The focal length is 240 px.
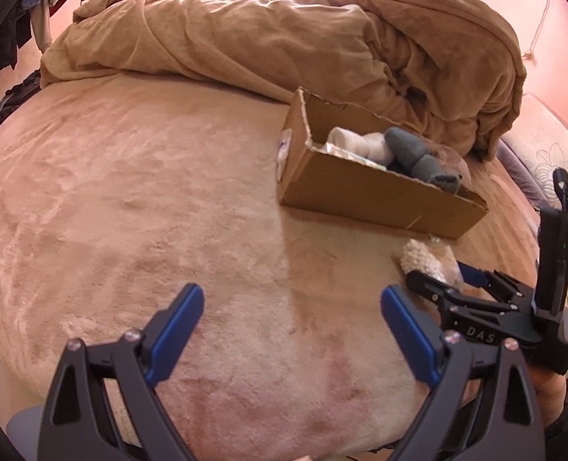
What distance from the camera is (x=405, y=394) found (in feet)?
0.471

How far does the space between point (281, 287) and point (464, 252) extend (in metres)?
0.262

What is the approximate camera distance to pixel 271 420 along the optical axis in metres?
0.117

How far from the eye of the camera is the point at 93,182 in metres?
0.169

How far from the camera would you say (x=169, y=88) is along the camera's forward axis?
30.7 centimetres

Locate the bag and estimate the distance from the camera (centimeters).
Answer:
(426,260), 18.1 centimeters

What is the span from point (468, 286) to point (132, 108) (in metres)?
0.508

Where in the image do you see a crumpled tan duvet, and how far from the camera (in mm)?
(292, 37), 278 mm

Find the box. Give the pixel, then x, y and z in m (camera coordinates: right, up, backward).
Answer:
(376, 202), at (0.083, 0.025, -0.199)

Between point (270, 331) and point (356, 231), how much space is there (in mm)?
123

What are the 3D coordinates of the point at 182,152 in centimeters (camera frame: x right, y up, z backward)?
(-10.5, 7.9, -21.9)

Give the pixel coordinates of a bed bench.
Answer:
[553,164]

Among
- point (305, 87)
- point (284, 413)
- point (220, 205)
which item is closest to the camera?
point (284, 413)

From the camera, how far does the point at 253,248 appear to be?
176 millimetres

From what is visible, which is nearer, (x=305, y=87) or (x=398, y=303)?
(x=398, y=303)

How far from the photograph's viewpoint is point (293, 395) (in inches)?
5.07

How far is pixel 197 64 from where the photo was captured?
308mm

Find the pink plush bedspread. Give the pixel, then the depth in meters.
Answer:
(137,205), 0.171 meters

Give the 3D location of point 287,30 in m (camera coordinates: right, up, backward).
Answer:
(0.002, 0.319, -0.277)

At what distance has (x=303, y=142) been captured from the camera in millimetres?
173

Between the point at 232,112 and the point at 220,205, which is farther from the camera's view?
the point at 232,112

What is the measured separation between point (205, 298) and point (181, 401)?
7.3cm
